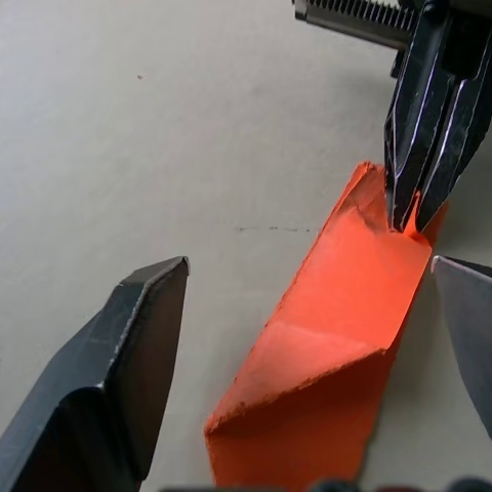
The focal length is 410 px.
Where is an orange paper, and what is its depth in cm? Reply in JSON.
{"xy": [291, 425], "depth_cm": 10.0}
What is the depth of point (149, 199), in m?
0.142
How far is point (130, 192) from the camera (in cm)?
14.3
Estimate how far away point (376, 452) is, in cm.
10.4
